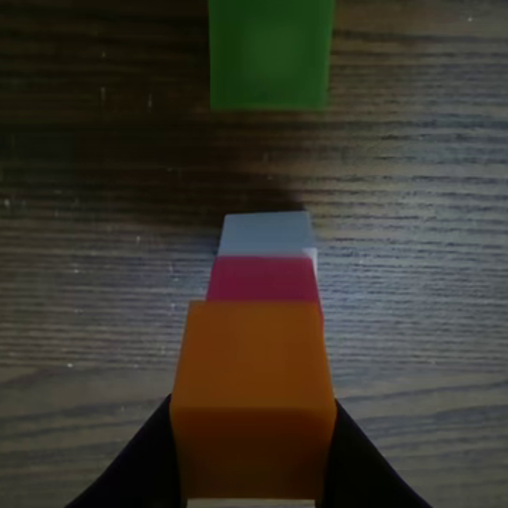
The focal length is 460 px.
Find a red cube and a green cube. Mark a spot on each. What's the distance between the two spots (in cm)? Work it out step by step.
Red cube: at (264, 280), depth: about 11.1 cm
Green cube: at (270, 54), depth: about 9.7 cm
Offset across the image: about 4.9 cm
Depth offset = 11.1 - 9.7 = 1.4 cm
Straight-line distance = sqrt(offset across the image^2 + depth offset^2) = sqrt(4.9^2 + 1.4^2) = 5.1 cm
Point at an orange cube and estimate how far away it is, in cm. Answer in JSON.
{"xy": [251, 390], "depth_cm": 7.9}
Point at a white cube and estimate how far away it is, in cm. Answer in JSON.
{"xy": [265, 233], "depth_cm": 12.9}
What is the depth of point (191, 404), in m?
0.077
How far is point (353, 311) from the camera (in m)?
0.155
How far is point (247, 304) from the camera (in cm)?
9.5
